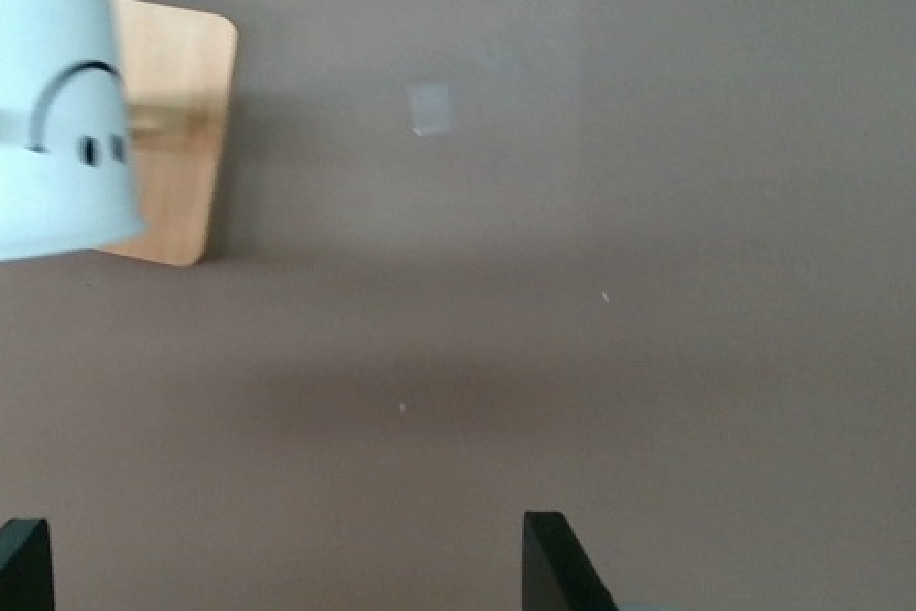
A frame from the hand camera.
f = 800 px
For a straight-on approach to the cup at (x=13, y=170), shift the end effector 3.4 in left and 2.9 in up.
Taken left-right from the claw, the wooden block at (x=178, y=52) is located 3.7 in left.
Only counting the approach direction, the cup is forward of the fingertip plane by 3.0 in.
